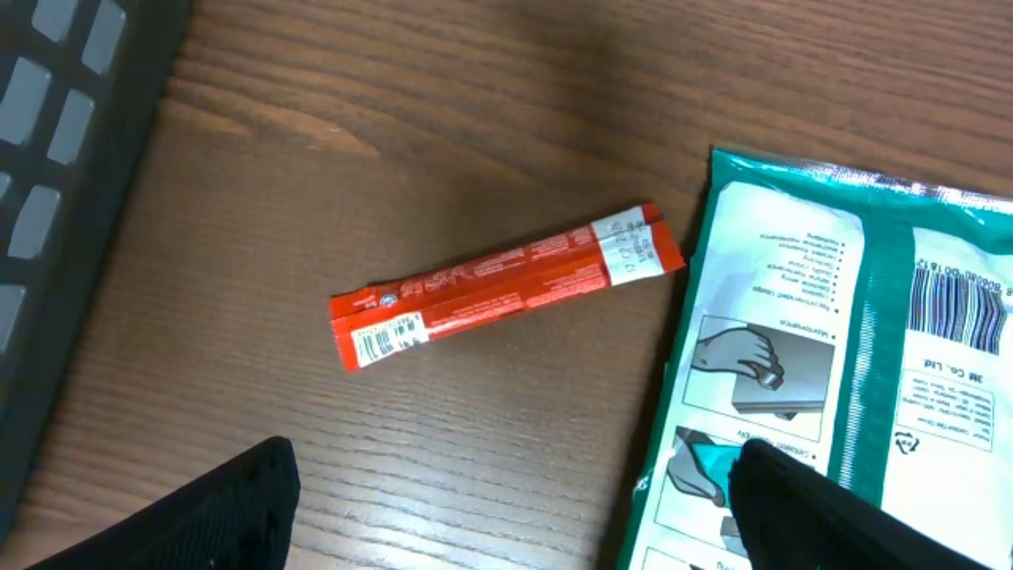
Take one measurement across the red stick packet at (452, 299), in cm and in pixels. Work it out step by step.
Real size ~ 15.8 cm
Edge pixels: (334, 336), (670, 231)
Size in the image = sqrt((670 - 334)**2 + (336 - 231)**2) = 352 px
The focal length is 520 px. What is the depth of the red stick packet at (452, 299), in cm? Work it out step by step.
Distance = focal length * real size / size in the image = 520 * 15.8 / 352 = 23.3 cm
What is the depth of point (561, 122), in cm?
24.5
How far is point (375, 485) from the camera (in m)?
0.23
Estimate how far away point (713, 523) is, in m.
0.19
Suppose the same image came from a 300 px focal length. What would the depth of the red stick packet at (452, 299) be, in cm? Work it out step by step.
Distance = focal length * real size / size in the image = 300 * 15.8 / 352 = 13.5 cm
